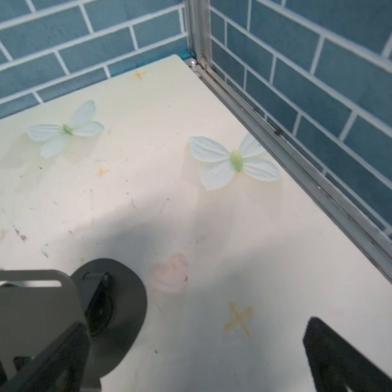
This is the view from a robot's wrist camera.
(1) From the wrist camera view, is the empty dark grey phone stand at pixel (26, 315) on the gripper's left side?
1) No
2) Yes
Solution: 2
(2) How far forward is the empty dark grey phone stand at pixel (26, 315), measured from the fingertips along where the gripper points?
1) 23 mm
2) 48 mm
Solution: 1
